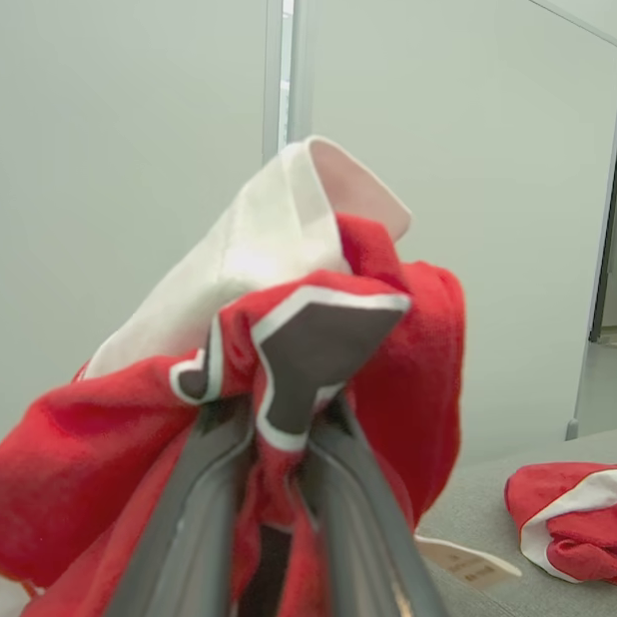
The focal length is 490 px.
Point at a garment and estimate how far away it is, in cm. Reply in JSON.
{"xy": [604, 531], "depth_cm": 45.8}
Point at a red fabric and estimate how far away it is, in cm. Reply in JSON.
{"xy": [41, 506], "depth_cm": 9.8}
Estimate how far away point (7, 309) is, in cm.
64.6
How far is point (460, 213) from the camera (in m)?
1.013
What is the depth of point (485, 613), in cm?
47.7
